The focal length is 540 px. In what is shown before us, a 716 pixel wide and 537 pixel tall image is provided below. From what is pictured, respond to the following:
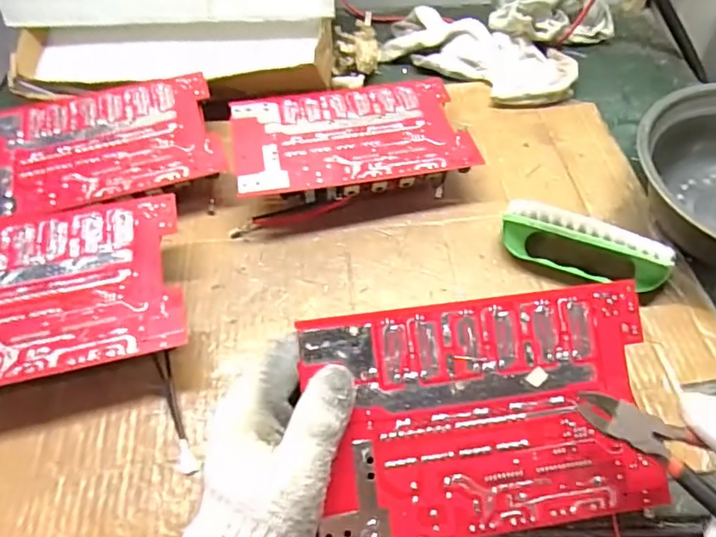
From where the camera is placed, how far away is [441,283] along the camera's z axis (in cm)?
41.8

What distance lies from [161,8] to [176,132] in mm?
142

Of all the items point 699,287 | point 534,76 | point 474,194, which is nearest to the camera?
point 699,287

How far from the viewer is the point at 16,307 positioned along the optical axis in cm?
36.4

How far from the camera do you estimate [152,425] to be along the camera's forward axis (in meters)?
0.361

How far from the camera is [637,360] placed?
36.7cm

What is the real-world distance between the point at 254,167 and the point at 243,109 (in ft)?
0.254

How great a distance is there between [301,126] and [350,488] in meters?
0.302

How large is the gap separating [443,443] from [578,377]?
3.42 inches

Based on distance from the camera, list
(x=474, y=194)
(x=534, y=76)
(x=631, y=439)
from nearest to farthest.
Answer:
(x=631, y=439) < (x=474, y=194) < (x=534, y=76)

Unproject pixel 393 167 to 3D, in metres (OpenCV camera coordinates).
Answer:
(0.029, -0.082, 0.432)

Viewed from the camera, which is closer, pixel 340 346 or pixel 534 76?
pixel 340 346

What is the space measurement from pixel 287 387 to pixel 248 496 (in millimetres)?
55

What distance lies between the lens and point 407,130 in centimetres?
46.1

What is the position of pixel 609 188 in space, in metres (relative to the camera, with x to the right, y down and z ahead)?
(0.221, -0.071, 0.459)

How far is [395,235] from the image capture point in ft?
1.459

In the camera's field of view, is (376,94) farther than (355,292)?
Yes

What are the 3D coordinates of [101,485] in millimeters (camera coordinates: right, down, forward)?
(-158, 134, 341)

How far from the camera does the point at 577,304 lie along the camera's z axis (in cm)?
30.6

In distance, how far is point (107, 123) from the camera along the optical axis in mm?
475

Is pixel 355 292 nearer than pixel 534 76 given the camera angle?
Yes

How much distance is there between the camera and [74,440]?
0.359 m

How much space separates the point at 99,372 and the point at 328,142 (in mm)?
244
